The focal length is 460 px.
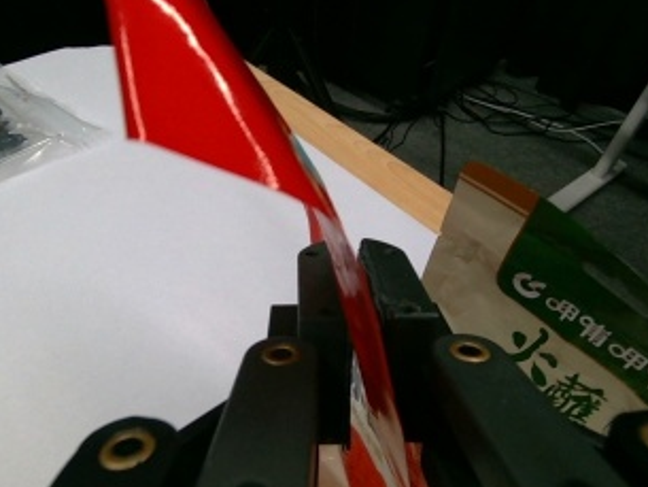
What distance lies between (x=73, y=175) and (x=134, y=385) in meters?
0.222

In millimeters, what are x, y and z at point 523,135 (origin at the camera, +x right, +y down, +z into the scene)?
(742, -404, 1744)

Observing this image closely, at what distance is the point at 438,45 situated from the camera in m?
1.509

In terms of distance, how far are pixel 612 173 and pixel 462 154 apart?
0.485 metres

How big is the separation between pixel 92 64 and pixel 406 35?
3.946 feet

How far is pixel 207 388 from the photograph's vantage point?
28.1 cm

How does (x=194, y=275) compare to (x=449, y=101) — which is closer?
(x=194, y=275)

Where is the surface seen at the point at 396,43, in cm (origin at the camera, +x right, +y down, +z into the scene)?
(23.8, -66.5, 154.7)

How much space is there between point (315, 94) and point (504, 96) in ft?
2.764

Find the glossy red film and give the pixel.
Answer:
(190,92)

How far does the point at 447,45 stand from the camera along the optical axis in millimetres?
1518

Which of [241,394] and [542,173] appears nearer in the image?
[241,394]

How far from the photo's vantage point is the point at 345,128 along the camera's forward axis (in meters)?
0.520

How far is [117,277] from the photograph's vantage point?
0.333 meters

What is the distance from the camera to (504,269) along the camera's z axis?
0.180m

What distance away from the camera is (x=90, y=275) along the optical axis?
33.2 centimetres

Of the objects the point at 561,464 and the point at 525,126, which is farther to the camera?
the point at 525,126

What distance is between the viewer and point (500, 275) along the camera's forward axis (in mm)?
183

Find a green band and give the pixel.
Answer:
(583, 311)
